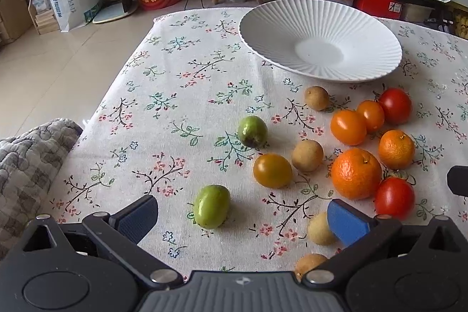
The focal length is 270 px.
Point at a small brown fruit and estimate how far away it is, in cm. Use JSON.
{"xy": [316, 98], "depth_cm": 25.6}
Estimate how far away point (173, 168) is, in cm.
23.3
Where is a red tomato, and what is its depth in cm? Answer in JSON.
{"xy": [395, 194], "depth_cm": 17.3}
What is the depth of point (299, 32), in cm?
34.5
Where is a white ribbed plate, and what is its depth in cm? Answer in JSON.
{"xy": [324, 40], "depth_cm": 34.2}
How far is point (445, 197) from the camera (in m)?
0.193
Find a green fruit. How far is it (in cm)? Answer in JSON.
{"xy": [211, 202], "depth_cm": 18.7}
